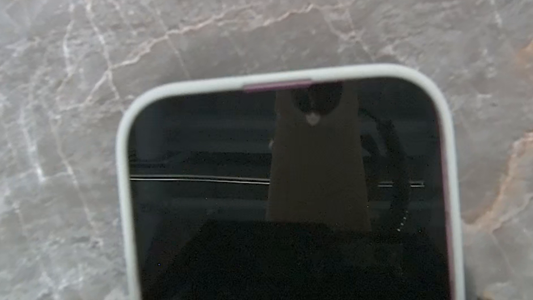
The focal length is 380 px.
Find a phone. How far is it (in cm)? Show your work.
Position in the image: (291, 204)
Edge pixels: (129, 286), (462, 260)
Size in the image = sqrt((462 - 129)**2 + (286 - 260)**2) = 334 px
True size ~ 7.7 cm
Distance from the camera = focal length * true size / size in the image = 380 * 7.7 / 334 = 8.8 cm
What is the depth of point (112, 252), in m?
0.10
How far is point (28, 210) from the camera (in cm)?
9.9
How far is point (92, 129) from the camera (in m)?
0.10
